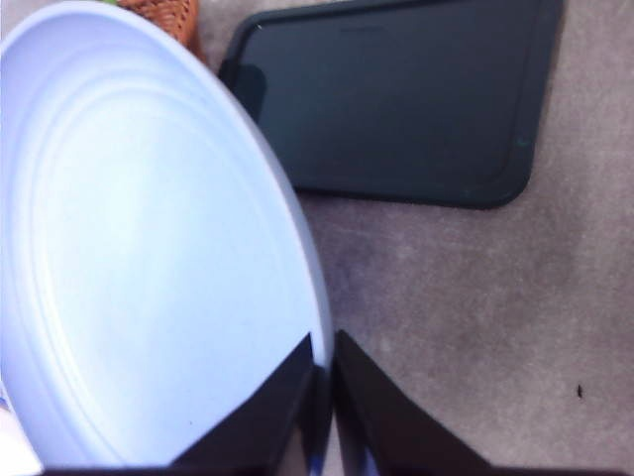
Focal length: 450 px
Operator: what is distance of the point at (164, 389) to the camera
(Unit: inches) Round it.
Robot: 7 in from the camera.
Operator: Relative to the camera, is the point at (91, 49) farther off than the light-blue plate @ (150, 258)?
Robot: No
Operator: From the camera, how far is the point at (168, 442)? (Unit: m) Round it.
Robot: Roughly 0.17 m.
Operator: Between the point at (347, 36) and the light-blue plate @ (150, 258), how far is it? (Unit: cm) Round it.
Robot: Around 25 cm, point to point.
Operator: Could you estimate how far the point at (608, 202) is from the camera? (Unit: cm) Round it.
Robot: Maybe 23 cm.
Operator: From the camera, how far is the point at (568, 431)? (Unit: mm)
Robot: Somewhere near 207 mm.
